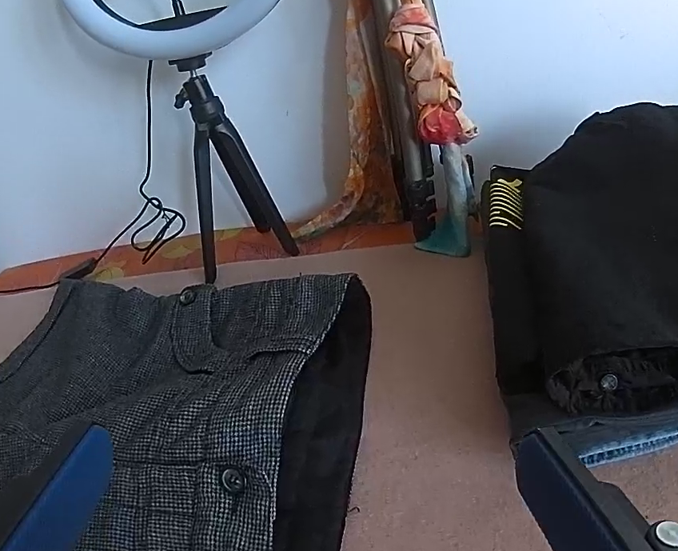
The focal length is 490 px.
In this image, the depth of point <71, 380> is roughly 35.2 centimeters.
Comparing point <496, 109> and point <498, 453>, the more distant object is point <496, 109>.
The straight-line distance between point <498, 453> and point <532, 354> is 6.7 centimeters.
Between point <532, 354> and point <89, 25>, the one lying at greater depth is point <89, 25>.
Of the pair point <605, 130> and point <362, 95>, the one farther out is point <362, 95>.
From point <362, 95> to point <496, 109> it is 14.7 centimeters.
